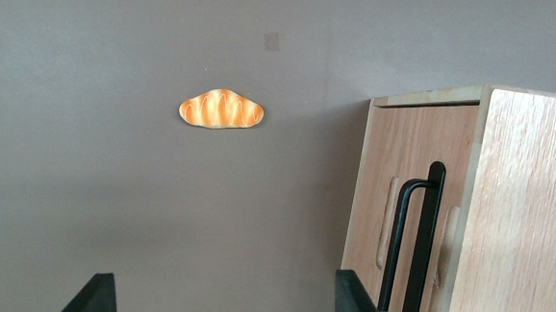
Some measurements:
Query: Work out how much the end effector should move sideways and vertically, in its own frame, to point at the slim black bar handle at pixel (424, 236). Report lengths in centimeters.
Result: Move the gripper 18.9 centimeters right and 7.9 centimeters down.
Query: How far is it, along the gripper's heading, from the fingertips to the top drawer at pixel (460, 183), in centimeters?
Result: Approximately 16.8 centimeters.
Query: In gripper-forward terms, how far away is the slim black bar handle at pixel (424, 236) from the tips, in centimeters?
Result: Approx. 20.0 centimeters.
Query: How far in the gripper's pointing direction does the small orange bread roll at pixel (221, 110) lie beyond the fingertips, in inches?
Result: Roughly 17.3 inches.
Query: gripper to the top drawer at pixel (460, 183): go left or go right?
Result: From what I can see, right.
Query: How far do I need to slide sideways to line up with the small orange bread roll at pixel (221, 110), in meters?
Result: Just about 0.032 meters left.
